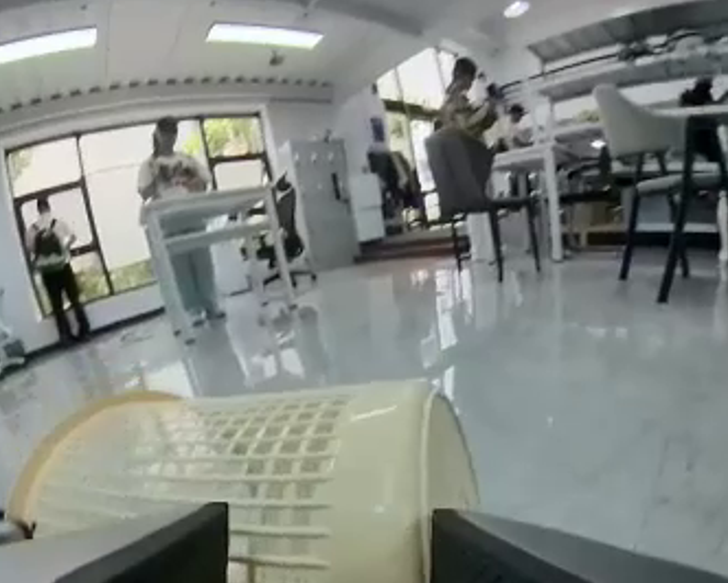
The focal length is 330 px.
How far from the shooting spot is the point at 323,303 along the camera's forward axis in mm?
2092

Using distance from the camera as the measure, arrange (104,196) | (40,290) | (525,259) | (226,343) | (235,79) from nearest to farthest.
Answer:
1. (226,343)
2. (525,259)
3. (40,290)
4. (104,196)
5. (235,79)

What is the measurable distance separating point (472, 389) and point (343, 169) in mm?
4684

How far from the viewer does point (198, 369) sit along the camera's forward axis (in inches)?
46.84

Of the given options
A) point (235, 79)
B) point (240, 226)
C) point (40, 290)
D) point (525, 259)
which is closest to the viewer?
point (240, 226)

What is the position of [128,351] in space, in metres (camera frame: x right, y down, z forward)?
(-1.536, 0.347, 1.828)

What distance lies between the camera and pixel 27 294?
8.965 feet

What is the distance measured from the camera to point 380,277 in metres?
2.788

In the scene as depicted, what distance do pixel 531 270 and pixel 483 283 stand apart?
1.369 ft

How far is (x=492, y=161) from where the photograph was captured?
157.8cm

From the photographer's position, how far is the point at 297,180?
4.409 m

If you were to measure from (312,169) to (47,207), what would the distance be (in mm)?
3283

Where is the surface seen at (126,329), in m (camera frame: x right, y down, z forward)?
(-2.506, 0.327, 2.985)

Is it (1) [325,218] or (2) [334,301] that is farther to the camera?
(1) [325,218]

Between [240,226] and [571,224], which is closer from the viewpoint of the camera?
[240,226]

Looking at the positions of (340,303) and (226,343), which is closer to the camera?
(226,343)

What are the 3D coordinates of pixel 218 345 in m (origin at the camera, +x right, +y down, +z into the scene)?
(-0.720, 0.252, 1.525)

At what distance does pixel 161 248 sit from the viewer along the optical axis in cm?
162.8

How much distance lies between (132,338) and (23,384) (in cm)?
92.8

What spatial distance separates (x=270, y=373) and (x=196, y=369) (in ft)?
1.356

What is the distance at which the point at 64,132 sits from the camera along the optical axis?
3.079 meters

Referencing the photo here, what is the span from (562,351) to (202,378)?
1.151 meters

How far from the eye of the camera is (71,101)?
2861 mm
